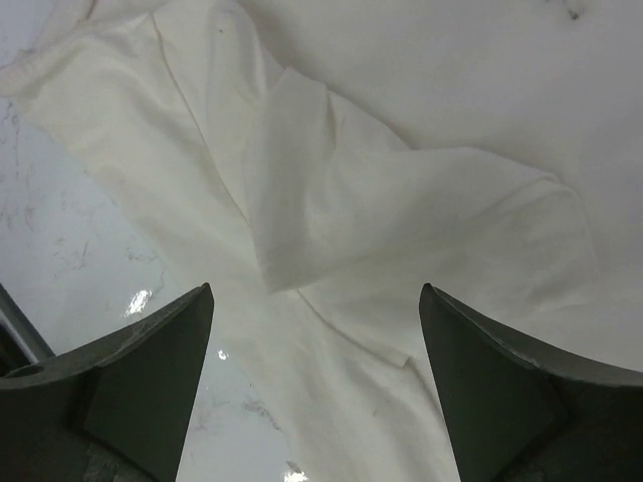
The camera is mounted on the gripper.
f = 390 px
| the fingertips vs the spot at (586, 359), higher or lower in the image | higher |
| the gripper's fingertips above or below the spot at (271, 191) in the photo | below |
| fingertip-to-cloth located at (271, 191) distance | 7.9 cm |
